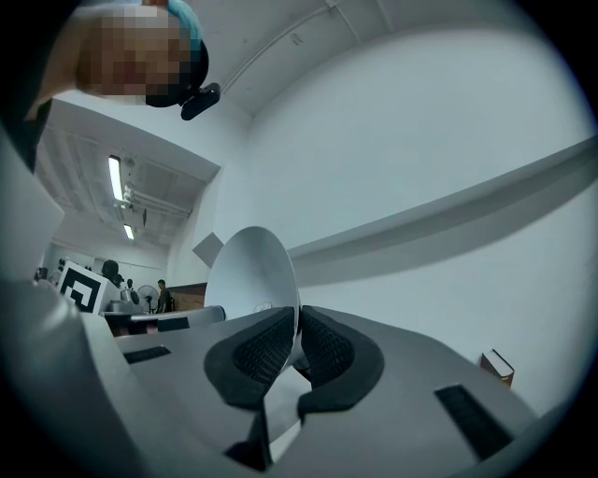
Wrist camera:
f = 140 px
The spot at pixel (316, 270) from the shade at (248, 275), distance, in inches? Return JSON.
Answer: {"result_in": 19.9}
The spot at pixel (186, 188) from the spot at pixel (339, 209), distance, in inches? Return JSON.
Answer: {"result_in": 120.8}
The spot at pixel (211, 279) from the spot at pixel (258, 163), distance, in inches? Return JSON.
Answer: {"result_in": 36.3}
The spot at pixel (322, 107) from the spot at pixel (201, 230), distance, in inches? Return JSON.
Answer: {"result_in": 40.6}
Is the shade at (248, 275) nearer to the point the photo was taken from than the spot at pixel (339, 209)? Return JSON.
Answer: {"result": true}
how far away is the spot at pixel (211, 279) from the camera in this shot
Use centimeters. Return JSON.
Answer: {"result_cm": 16.2}
